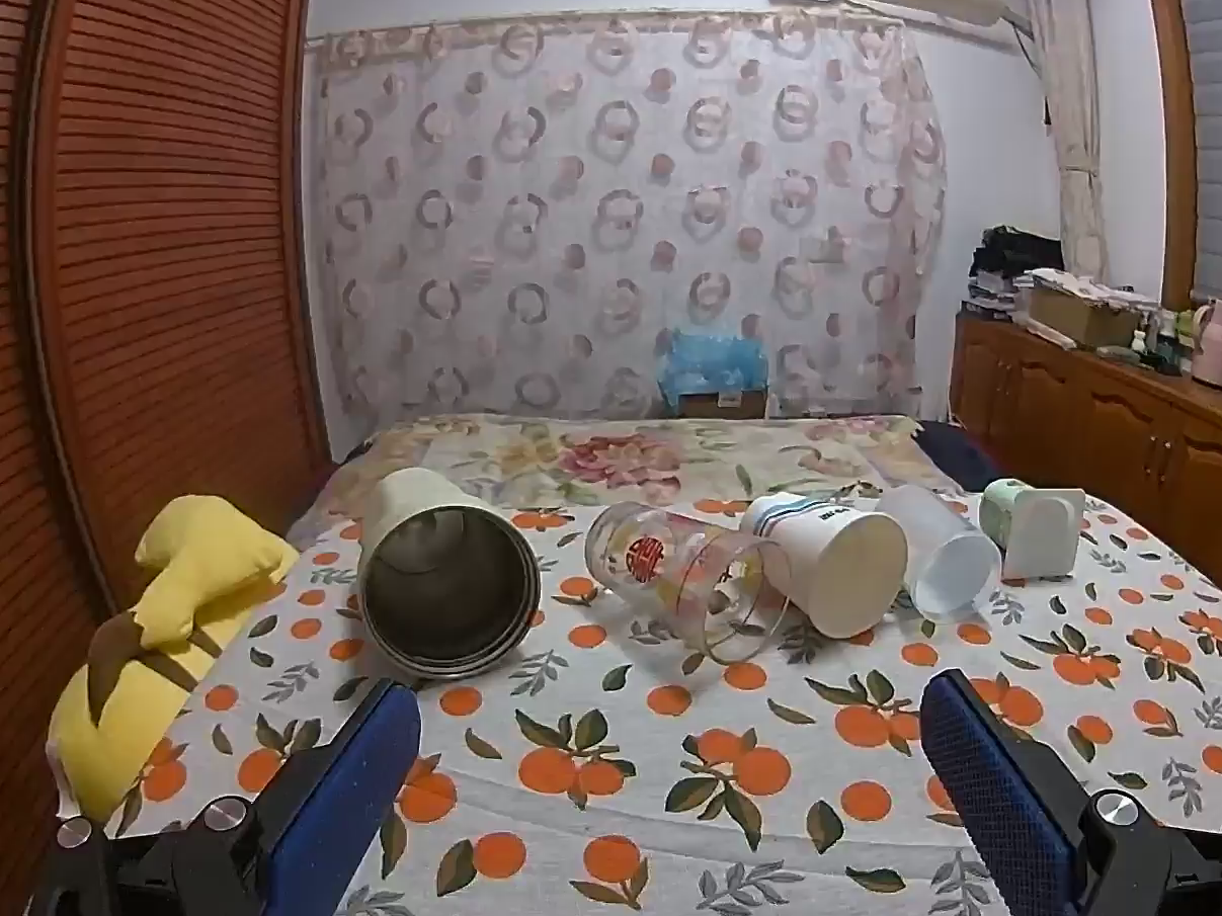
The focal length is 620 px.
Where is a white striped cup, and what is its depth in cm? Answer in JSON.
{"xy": [830, 562], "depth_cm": 30.7}
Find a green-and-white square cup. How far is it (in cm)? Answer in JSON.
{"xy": [1038, 531], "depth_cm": 36.8}
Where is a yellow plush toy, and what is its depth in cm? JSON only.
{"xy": [167, 628], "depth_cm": 40.1}
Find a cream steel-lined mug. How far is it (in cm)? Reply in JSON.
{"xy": [445, 587], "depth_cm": 33.1}
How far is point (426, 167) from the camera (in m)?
1.842
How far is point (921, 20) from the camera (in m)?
1.702
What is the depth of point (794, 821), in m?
0.218
